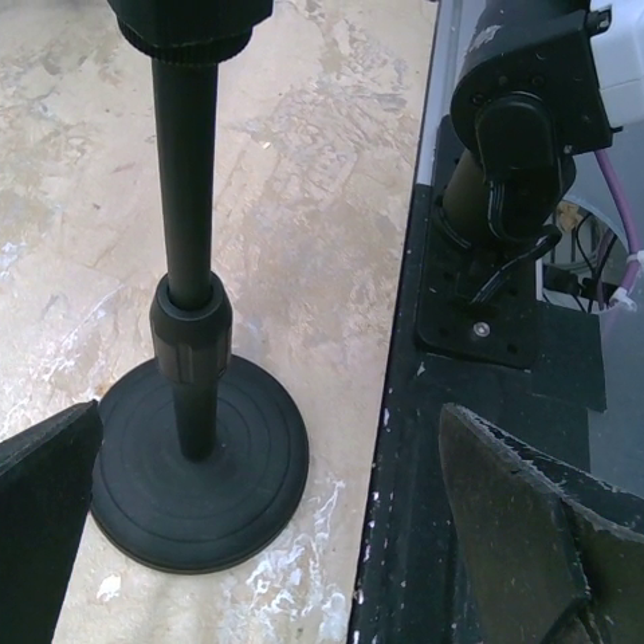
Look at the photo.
Aligning the TCP with the stand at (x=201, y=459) requires a shift to the left.
The gripper's remaining advance to be level with the stand is 52 mm.
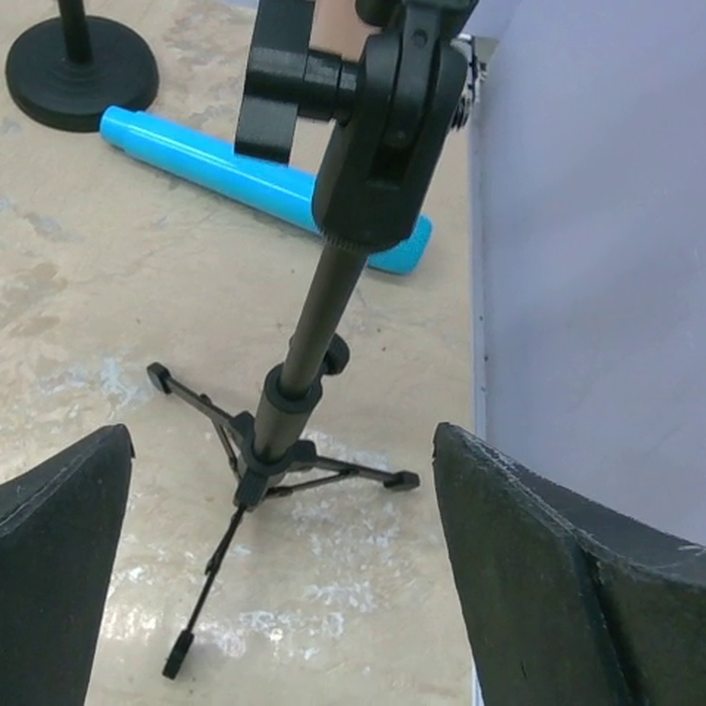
Aligning the TCP with the tripod requires a shift to the right.
The gripper's remaining advance to be level with the tripod is 15 mm.
